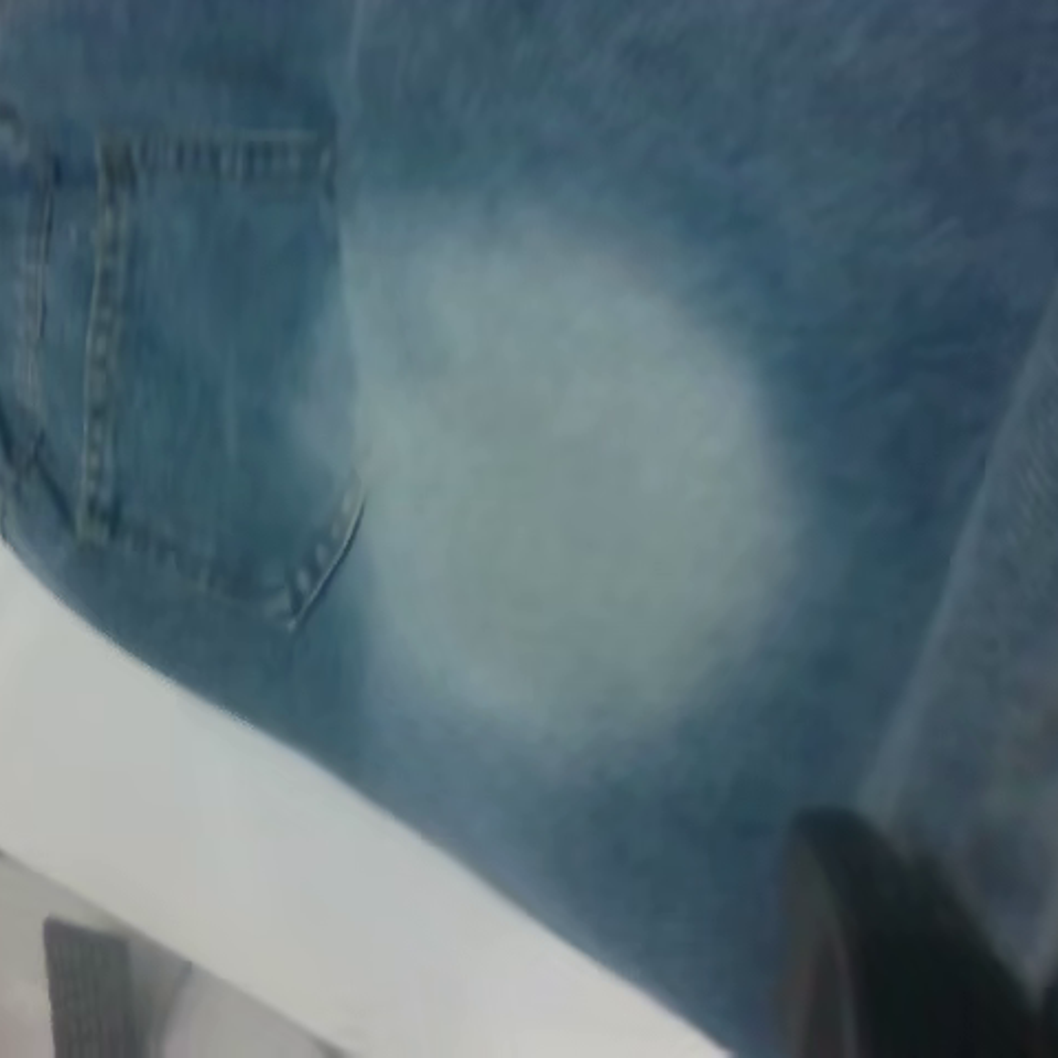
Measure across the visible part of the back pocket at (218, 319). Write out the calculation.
Actual span: about 11.5 cm
Endpoints: (218, 135), (218, 596)
Span in pixels = 596 - 135 = 461 px
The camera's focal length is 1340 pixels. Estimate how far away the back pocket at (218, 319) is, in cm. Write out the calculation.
Distance from the camera = focal length * actual span / span in pixels = 1340 * 11.5 / 461 = 33.4 cm
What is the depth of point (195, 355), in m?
0.346
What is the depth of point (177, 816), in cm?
38.2
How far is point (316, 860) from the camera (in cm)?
34.1
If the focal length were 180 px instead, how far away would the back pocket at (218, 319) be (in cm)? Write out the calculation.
Distance from the camera = focal length * actual span / span in pixels = 180 * 11.5 / 461 = 4.5 cm
